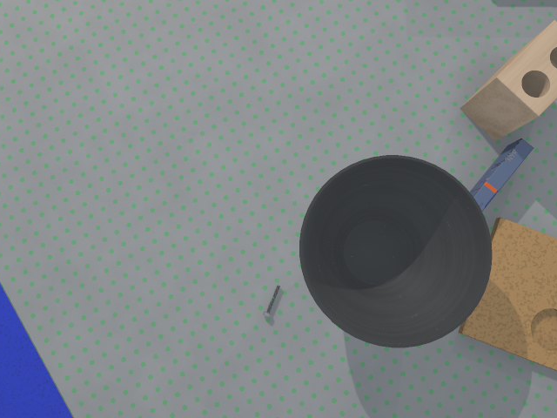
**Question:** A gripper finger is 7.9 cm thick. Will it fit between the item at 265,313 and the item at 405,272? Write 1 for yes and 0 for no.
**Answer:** 0

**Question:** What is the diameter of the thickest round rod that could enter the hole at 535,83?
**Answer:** ~2.4 cm

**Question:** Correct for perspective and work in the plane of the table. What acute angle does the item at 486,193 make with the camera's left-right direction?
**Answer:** ~50 deg

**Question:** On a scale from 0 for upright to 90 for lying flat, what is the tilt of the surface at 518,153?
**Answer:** ~90 deg

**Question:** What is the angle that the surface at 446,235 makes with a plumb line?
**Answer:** ~33 deg

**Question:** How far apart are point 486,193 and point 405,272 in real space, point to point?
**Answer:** ~10.2 cm

